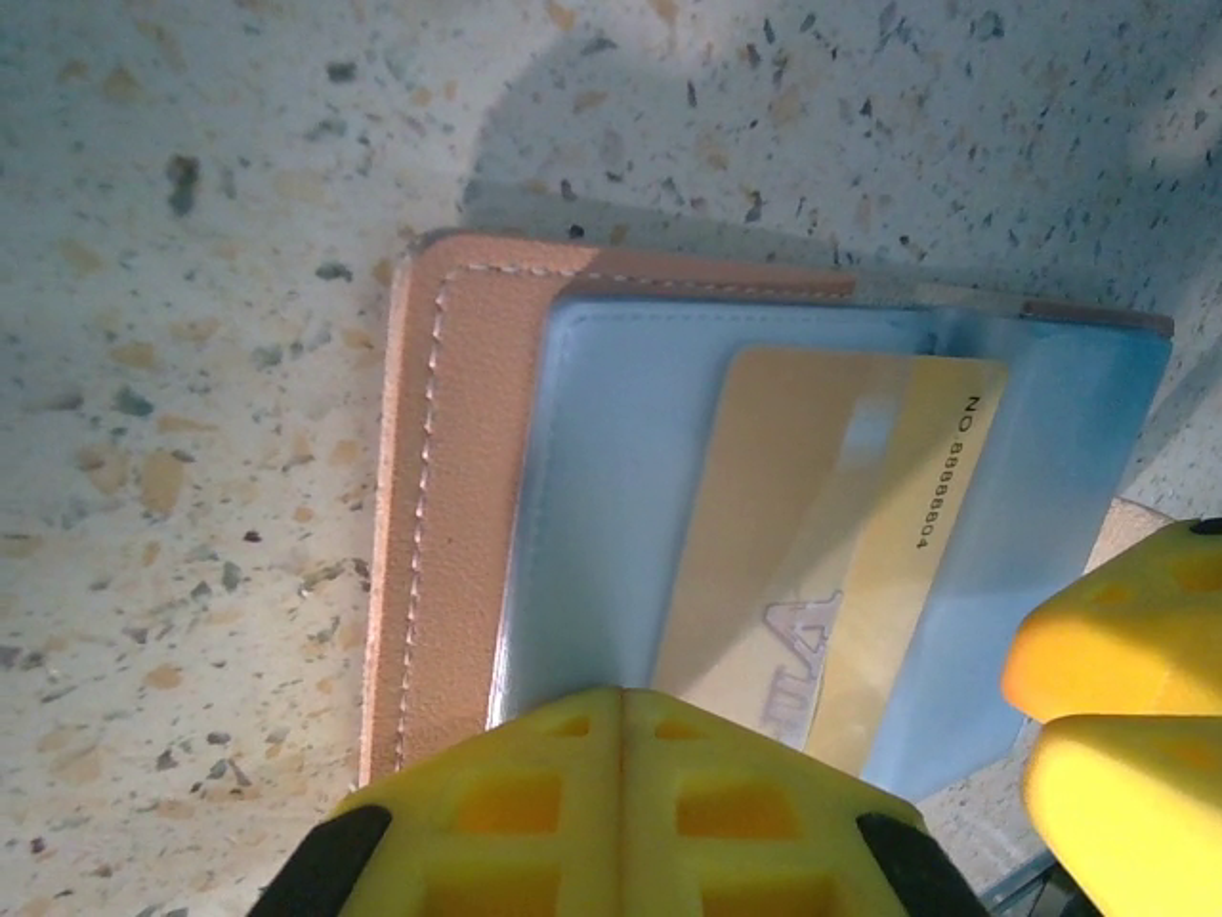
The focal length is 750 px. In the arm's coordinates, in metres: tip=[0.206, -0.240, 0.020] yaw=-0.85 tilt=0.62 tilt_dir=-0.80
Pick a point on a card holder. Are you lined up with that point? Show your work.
Card holder: at (449, 497)
Spot straight below the gripper: (576, 682)
Error right in the picture ≈ -0.016 m
Error up in the picture ≈ 0.036 m
Picture right, in the arm's axes = (cos(yaw), sin(yaw)) = (cos(-0.85), sin(-0.85)) = (0.660, -0.751)
Picture up, in the arm's axes = (-sin(yaw), cos(yaw)) = (0.751, 0.660)
Move = error right · picture right + error up · picture up = -0.016 · (0.660, -0.751) + 0.036 · (0.751, 0.660) = (0.016, 0.036) m
Target = tip + move = (0.206, -0.240) + (0.016, 0.036) = (0.222, -0.204) m
Distance to move = √(0.016² + 0.036²) = 0.039 m
Lined up (within 0.02 m)? 0.039 ≥ 0.02, so no
